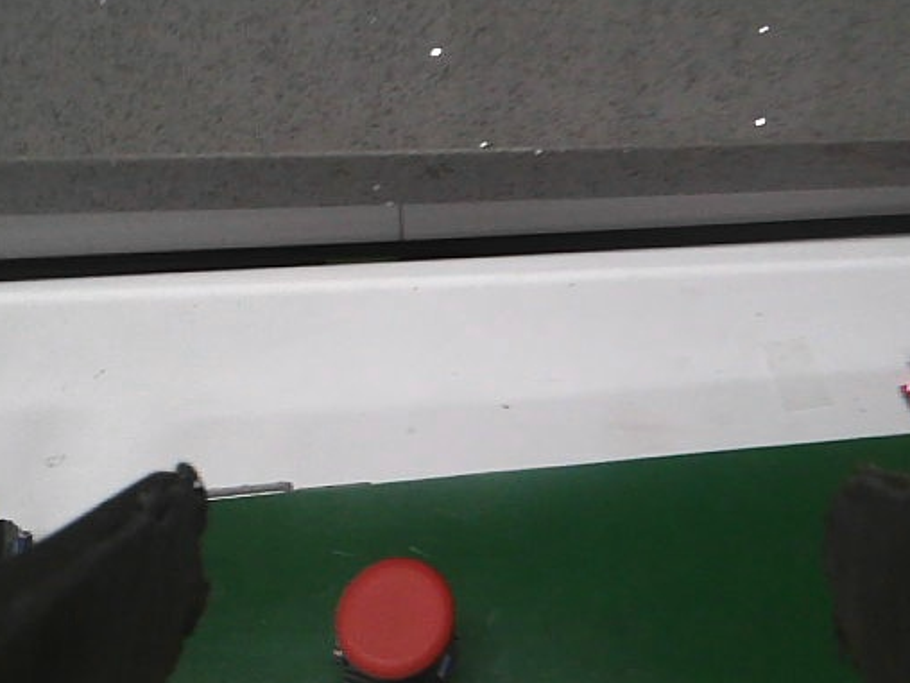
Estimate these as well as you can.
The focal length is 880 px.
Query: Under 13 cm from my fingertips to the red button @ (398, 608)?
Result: no
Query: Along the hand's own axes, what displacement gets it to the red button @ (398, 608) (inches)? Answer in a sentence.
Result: The fingertips will meet the red button @ (398, 608) after a gripper-frame move of 1.6 in left, 4.7 in down and 5.9 in forward.
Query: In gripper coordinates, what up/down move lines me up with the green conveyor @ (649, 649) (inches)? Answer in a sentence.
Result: The up/down move of the end effector in its own frame that lines it up with the green conveyor @ (649, 649) is 6.8 in down.
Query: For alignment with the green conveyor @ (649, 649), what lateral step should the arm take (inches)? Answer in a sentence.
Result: The lateral shift required before the jaws line up with the green conveyor @ (649, 649) is 2.1 in right.
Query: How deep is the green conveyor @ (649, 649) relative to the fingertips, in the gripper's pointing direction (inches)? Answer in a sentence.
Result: Along where the gripper points, the separation between its tips and the green conveyor @ (649, 649) is 7.6 in.
